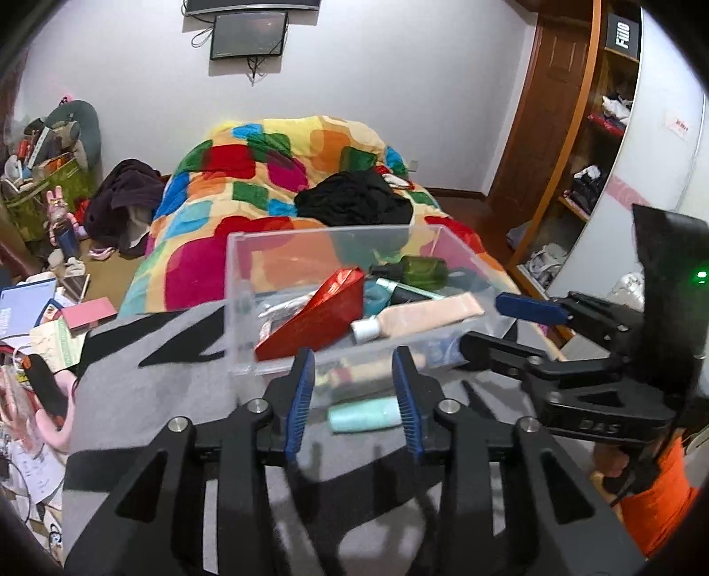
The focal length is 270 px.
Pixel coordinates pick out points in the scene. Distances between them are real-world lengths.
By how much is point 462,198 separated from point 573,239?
1.24 m

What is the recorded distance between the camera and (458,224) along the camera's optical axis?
73.7 cm

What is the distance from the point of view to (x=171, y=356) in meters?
0.20

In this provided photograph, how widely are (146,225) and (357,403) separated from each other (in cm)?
84.8

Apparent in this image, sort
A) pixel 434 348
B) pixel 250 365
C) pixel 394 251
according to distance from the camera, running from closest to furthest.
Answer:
pixel 250 365 < pixel 434 348 < pixel 394 251

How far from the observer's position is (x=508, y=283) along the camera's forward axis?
1.892 ft

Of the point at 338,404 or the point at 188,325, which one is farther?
the point at 188,325

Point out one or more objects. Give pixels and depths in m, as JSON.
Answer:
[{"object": "shiny red foil-looking box", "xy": [319, 314], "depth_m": 0.220}, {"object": "pale mint bottle", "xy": [364, 414], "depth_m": 0.188}, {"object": "fuzzy multicoloured bedspread", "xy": [265, 177], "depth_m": 0.685}, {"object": "matt peach plastic tube", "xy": [425, 317], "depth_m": 0.265}, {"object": "glossy brown wooden door", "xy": [550, 102], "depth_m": 1.300}, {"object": "grey fleecy blanket", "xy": [146, 398], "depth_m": 0.164}]

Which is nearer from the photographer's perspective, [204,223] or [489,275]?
[489,275]

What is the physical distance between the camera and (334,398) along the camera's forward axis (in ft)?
0.63

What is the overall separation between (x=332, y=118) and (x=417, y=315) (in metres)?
0.81

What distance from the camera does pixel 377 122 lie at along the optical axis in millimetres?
1592

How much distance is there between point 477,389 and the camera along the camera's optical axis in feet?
0.76

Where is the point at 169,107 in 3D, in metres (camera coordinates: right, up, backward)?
(-1.048, 1.011, -1.020)

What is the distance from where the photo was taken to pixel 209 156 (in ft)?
2.06

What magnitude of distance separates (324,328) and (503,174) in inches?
96.01

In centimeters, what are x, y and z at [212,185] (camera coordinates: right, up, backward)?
(-36.7, 25.8, -59.9)

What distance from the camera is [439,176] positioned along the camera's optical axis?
2.09m
